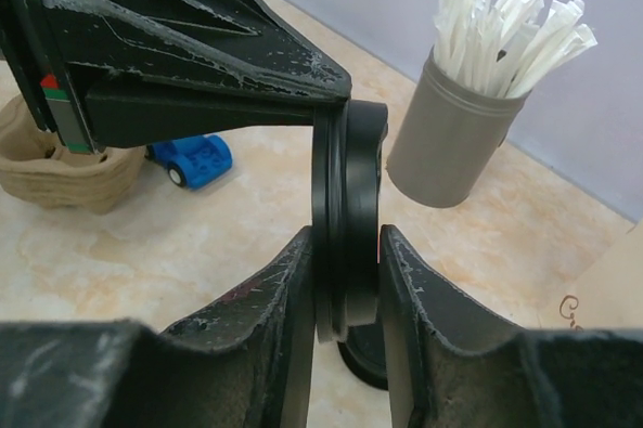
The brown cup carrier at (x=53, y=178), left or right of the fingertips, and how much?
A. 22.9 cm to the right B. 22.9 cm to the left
B.
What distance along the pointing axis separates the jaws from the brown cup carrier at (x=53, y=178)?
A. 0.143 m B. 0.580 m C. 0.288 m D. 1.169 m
A.
